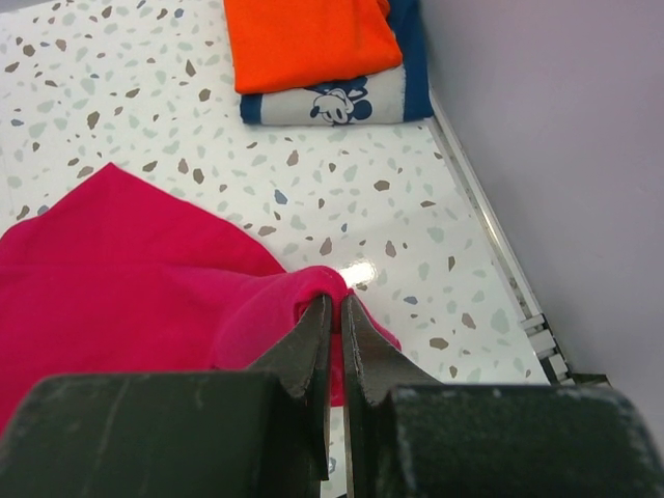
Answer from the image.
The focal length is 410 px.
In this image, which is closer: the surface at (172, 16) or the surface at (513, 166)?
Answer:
surface at (513, 166)
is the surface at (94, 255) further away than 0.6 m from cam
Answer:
no
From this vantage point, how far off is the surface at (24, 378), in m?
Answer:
0.417
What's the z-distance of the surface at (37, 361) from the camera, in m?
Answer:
0.422
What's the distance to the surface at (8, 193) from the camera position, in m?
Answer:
0.475
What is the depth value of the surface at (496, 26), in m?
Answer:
0.415
